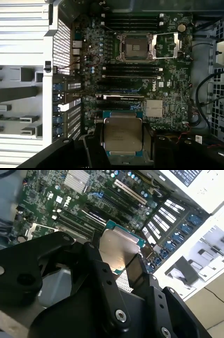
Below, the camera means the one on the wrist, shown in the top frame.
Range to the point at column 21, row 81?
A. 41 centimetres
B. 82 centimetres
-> A.
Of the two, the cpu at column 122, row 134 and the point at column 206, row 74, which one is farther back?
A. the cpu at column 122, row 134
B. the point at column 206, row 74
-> B.
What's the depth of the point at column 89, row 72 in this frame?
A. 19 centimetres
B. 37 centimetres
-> B.
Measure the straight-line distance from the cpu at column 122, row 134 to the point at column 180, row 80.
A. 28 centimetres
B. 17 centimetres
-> A.
